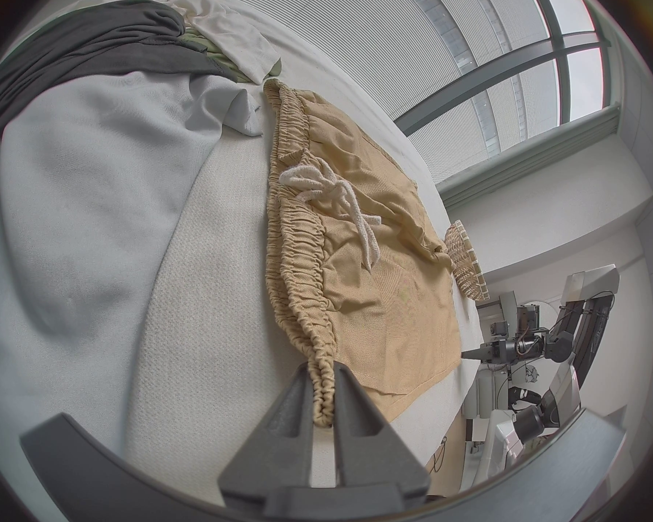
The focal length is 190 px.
Is the gap between the camera and point [475, 190] smaller than 70cm? Format: JSON
=> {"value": false}
Check which of point [387, 298] and point [194, 148] is farther from the camera. Format: JSON
=> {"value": "point [387, 298]"}
How far from point [194, 148] is point [475, 190], in centimetres? Format: JSON
=> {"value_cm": 224.1}
